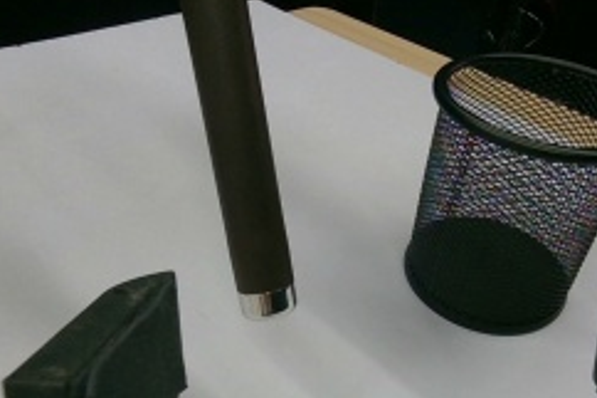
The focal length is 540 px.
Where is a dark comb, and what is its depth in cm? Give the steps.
Pixel: (240, 171)
Opposite edges: (211, 147), (269, 137)
Size in pixels = √((269 − 211)² + (147 − 137)²) = 59 px
True size ≈ 1.7 cm
Distance = focal length × true size ÷ size in pixels = 540 × 1.7 ÷ 59 = 15.6 cm
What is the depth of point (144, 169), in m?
0.323
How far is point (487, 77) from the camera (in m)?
0.238
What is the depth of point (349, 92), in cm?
42.2
